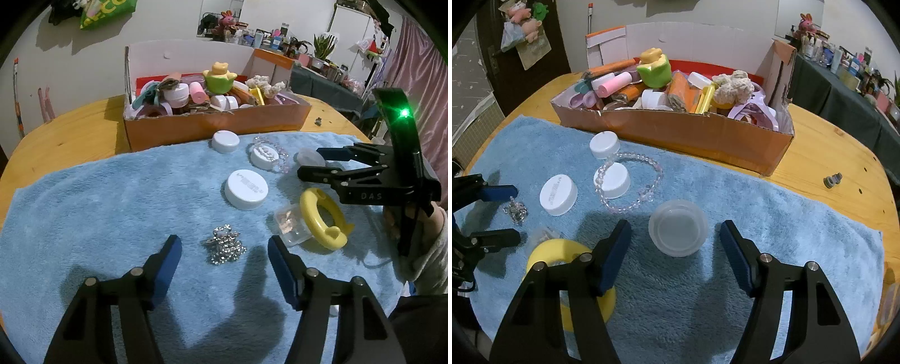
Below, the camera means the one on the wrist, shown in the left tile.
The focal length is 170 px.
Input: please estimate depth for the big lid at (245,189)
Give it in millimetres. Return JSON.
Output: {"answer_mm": 147}
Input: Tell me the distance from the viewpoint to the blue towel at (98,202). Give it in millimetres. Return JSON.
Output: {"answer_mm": 126}
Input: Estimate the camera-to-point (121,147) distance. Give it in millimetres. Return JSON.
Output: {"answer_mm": 179}
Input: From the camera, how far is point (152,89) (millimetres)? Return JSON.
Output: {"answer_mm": 176}
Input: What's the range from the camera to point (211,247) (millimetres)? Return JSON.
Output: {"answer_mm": 124}
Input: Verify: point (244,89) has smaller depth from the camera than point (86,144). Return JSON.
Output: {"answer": false}
